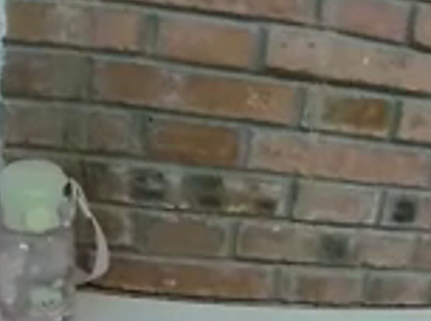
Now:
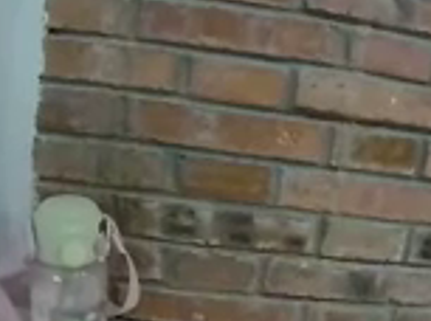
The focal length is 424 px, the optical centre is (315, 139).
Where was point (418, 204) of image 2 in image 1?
[391, 166]
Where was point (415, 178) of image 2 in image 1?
[388, 140]
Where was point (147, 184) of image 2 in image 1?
[114, 148]
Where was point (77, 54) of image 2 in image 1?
[40, 15]
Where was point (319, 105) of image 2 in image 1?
[290, 65]
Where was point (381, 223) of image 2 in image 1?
[354, 186]
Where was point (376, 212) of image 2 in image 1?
[348, 175]
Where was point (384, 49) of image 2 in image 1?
[356, 8]
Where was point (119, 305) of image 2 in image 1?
[88, 272]
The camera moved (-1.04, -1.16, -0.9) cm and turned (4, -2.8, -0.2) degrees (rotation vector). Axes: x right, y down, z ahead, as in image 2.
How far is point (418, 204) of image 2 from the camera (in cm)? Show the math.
Same point in image 1: (391, 166)
Lens distortion: small
With the camera's turn undone = (391, 166) rotated by (-4, 2.8, 0.2) degrees = (413, 197)
Shift in y = 197 − 204 = -7 px, too small to triangulate
Depth by eye ≈ 53.8 cm
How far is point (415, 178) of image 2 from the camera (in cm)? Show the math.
Same point in image 1: (388, 140)
Lens distortion: small
With the camera's turn undone = (388, 140) rotated by (-4, 2.8, 0.2) degrees = (410, 170)
Shift in y = 170 − 178 = -8 px, too small to triangulate
Depth by eye ≈ 53.3 cm
